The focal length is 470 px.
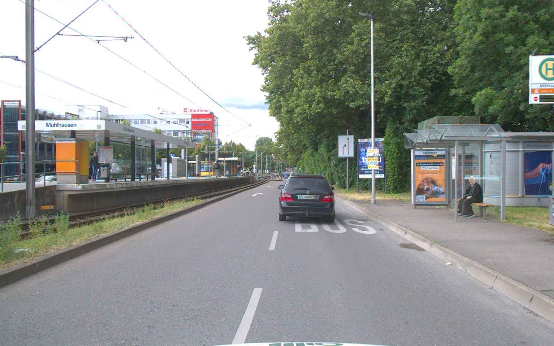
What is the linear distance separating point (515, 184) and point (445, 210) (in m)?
4.26

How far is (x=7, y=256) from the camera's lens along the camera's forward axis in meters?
7.22

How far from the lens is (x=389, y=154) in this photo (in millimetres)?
32308

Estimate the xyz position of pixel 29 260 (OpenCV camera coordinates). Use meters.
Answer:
(-3.93, 1.34, 7.25)

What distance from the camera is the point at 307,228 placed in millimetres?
13374

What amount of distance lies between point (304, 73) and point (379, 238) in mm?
27155

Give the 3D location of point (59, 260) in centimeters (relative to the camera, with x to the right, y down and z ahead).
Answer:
(-360, 140, 756)

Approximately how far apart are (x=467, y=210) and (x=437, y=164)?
3687mm

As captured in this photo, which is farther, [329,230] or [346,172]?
[346,172]

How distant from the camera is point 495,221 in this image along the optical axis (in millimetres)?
13185

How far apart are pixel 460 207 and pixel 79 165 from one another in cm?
1662

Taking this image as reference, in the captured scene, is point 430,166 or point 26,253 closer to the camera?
point 26,253

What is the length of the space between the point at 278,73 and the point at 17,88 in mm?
22993

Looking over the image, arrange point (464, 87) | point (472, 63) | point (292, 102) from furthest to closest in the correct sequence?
point (292, 102) → point (464, 87) → point (472, 63)

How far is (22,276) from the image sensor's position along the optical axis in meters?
6.45

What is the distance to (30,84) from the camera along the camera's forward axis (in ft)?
52.0

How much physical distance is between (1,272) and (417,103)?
28.3m

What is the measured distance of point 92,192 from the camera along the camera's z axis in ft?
62.0

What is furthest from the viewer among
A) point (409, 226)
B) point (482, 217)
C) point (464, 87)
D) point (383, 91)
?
point (383, 91)

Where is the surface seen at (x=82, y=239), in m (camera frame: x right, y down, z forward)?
(-3.95, 1.30, 9.23)

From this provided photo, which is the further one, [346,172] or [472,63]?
[346,172]

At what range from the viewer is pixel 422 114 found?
31670mm

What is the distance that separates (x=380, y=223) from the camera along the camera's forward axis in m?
14.9
